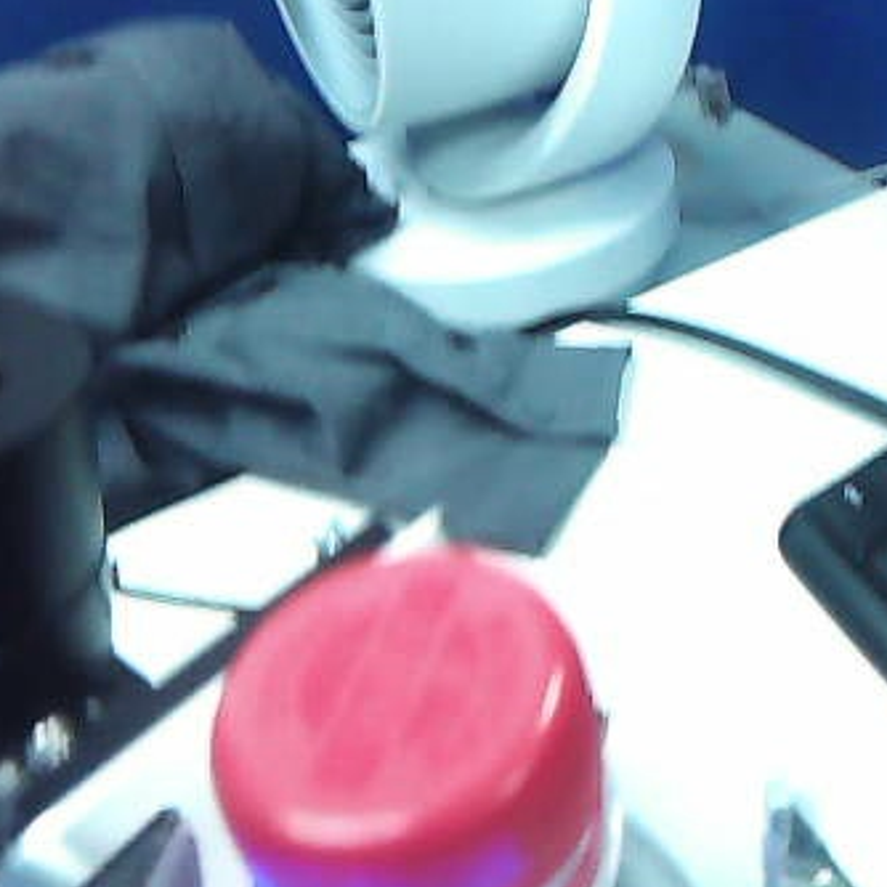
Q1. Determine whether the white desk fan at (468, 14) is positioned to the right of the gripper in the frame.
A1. No.

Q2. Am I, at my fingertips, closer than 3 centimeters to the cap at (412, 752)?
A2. Yes.

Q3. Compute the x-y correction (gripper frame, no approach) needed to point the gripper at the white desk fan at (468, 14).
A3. 5 centimeters left / 6 centimeters down.

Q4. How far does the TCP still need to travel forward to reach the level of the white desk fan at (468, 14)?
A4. 43 centimeters.

